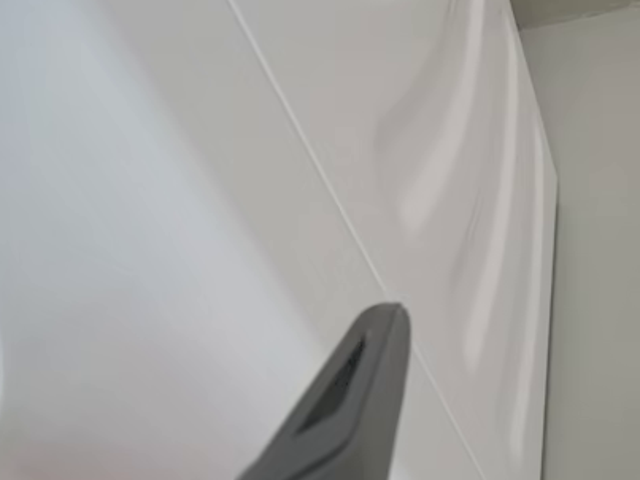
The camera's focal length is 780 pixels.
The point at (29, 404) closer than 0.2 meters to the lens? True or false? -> False.
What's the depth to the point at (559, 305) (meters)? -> It's roughly 0.607 meters from the lens.
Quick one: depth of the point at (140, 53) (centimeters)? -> About 20.1 centimeters.
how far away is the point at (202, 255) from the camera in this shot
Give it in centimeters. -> The point at (202, 255) sits about 23.8 centimeters away.
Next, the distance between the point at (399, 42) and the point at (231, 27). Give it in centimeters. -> roughly 13.8 centimeters
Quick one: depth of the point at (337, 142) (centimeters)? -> 28.6 centimeters.
